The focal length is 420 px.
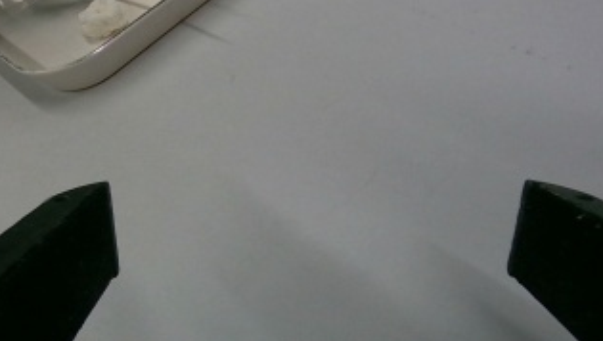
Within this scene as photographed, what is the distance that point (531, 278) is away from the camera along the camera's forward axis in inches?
3.48

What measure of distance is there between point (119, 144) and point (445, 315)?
0.433 feet

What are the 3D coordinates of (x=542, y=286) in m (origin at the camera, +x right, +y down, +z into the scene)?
(0.047, 0.023, 0.086)

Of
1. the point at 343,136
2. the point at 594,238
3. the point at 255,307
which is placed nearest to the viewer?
the point at 594,238

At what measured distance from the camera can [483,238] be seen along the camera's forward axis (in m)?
0.122

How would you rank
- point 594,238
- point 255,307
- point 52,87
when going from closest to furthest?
point 594,238
point 255,307
point 52,87

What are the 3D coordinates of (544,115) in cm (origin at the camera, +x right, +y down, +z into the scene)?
(8.1, -1.8, 14.4)

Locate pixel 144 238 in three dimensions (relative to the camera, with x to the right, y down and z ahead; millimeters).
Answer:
(-53, 23, 137)

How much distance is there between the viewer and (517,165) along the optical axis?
0.442ft

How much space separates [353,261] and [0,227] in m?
0.130

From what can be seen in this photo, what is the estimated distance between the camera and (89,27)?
0.652ft

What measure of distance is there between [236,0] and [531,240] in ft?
0.589

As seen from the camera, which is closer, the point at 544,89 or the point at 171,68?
the point at 544,89

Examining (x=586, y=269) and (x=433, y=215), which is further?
(x=433, y=215)

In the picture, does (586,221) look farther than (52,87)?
No

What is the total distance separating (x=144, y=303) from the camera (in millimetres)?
124

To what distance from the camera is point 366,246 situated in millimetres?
125

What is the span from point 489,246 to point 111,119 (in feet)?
0.493

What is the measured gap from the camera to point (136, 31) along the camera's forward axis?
0.600 ft

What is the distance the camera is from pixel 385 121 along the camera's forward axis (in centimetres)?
15.2

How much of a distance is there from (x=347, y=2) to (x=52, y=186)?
0.498 feet

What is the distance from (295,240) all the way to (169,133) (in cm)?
7.2

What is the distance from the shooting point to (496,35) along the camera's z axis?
17.0 cm
